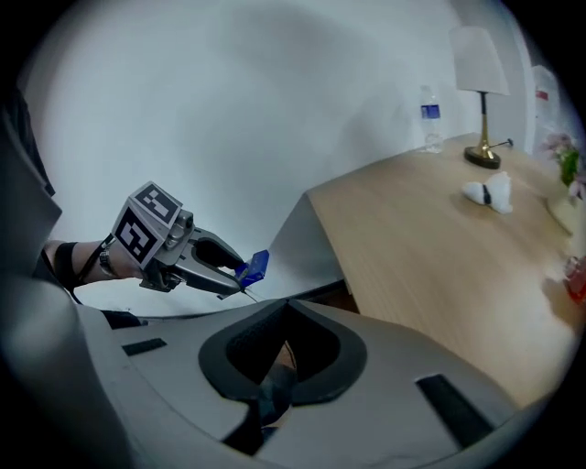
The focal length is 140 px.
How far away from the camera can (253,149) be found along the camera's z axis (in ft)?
1.20

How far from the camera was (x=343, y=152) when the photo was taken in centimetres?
38.5

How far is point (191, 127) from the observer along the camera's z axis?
0.30 metres

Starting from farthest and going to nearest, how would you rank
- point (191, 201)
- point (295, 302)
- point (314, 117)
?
point (191, 201) > point (314, 117) > point (295, 302)

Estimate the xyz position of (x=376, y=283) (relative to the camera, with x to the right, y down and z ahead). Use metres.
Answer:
(0.116, 0.069, 0.165)

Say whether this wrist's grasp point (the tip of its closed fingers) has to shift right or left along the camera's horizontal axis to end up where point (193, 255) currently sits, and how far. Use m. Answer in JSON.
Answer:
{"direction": "left", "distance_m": 0.131}

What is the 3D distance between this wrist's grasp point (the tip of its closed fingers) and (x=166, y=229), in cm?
15.6

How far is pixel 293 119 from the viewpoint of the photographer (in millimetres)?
324

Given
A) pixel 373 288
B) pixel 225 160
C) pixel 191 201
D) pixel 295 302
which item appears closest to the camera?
pixel 295 302

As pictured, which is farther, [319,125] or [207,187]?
[207,187]

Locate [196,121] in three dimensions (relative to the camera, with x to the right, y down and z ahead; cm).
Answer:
(-28.0, -32.9, 29.1)

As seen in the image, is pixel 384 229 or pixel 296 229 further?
pixel 296 229

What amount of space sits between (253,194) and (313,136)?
0.874 feet

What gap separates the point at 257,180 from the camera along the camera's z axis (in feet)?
1.39

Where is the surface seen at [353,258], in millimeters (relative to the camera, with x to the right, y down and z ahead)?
(100, 41, 208)

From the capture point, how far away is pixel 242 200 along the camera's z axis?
45.9 centimetres

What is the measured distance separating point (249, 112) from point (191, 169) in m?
0.26

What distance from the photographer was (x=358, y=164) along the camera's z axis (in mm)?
408

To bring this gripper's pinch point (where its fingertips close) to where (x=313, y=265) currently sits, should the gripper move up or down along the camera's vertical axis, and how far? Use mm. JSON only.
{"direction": "down", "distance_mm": 114}

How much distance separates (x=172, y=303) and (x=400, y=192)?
1688 mm

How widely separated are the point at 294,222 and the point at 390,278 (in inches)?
15.89

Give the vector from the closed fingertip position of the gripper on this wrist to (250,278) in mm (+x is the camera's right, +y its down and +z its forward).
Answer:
(-54, 15, 88)

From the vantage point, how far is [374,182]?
1.066ft

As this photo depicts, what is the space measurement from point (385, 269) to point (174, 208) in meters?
0.31

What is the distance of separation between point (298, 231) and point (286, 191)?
0.17m

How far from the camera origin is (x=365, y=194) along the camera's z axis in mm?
306

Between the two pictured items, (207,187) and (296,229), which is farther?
(296,229)
